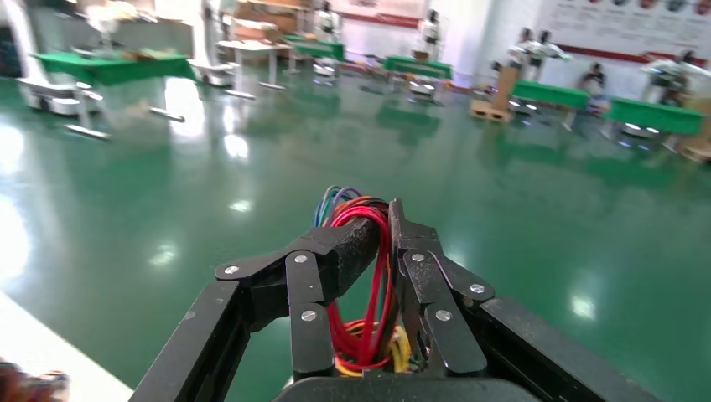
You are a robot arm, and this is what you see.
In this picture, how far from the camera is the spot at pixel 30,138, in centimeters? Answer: 314 cm
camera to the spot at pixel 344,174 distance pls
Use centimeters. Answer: 336 cm
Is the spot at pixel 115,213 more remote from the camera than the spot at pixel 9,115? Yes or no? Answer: no
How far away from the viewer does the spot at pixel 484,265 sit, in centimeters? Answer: 248 cm
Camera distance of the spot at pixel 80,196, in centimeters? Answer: 243 cm
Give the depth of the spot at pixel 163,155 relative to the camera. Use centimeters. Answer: 317 cm
